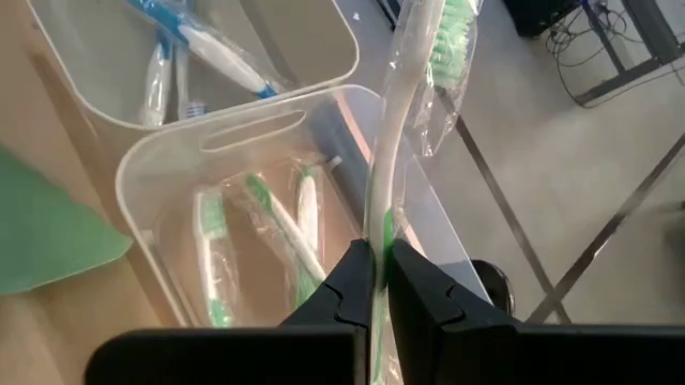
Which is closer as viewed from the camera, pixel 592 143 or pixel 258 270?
pixel 258 270

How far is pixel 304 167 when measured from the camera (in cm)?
23.7

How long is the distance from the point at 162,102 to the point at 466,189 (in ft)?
5.052

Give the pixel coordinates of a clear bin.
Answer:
(161, 160)

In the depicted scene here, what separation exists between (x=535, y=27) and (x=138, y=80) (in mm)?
2624

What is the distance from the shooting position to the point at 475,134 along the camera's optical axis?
1.751m

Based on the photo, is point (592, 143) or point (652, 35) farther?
point (592, 143)

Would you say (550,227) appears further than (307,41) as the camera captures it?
Yes

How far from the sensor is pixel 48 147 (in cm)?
18.1

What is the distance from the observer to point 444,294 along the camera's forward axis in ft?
0.224

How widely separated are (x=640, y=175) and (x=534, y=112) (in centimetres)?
123.1

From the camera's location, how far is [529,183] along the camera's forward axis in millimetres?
1860

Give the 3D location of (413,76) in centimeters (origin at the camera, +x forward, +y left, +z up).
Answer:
(9.1, -1.7, 3.0)

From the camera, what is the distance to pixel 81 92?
0.192 meters

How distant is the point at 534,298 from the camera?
161.4 centimetres

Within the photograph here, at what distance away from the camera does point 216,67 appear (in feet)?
0.658

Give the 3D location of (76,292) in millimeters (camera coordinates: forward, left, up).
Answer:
(168, 135, -49)
